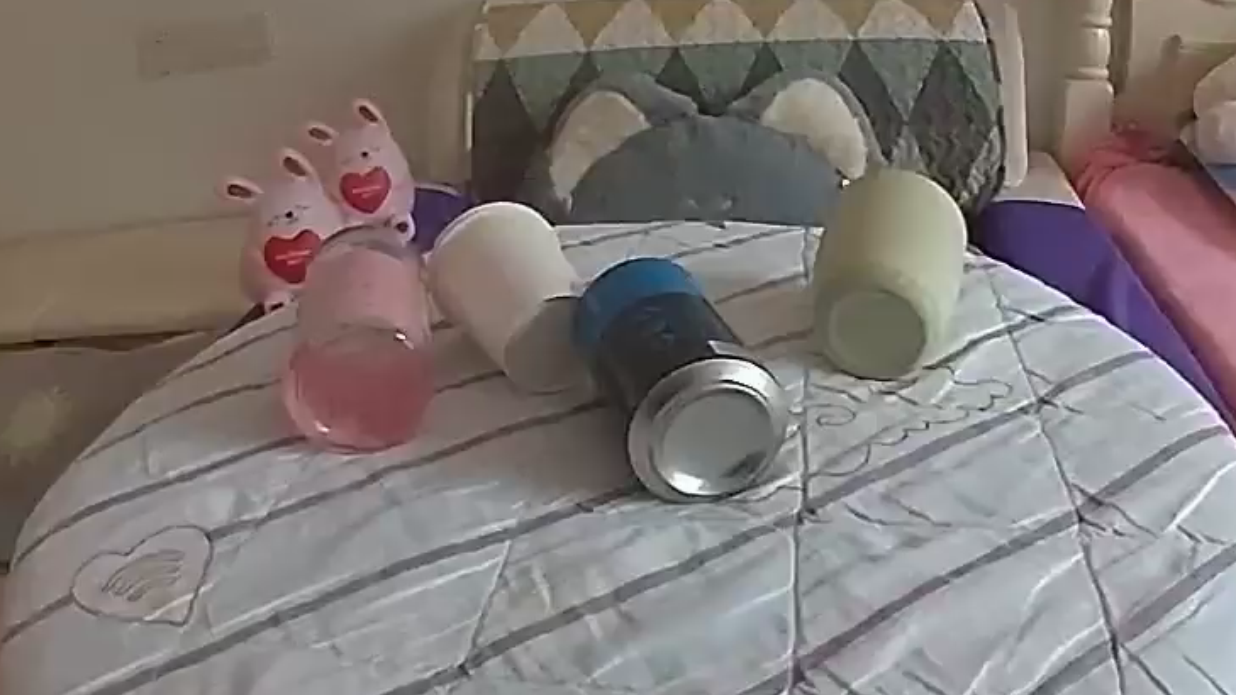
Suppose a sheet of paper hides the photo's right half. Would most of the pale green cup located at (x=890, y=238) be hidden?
Yes
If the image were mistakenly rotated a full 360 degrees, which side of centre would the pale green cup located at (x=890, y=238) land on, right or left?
Right
